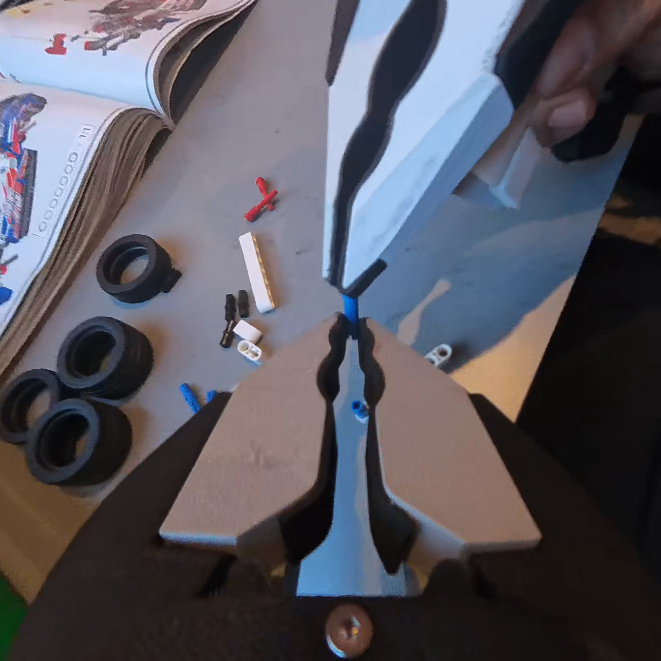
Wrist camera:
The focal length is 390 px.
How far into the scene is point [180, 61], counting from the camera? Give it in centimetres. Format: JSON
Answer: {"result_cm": 30.6}
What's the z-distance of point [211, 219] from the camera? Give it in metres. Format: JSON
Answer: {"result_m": 0.267}
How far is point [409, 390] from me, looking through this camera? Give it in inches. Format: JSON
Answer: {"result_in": 3.7}
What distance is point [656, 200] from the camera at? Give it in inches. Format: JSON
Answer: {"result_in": 34.0}
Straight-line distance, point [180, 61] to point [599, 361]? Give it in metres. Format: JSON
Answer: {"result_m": 0.362}
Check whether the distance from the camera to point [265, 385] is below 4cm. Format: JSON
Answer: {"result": false}
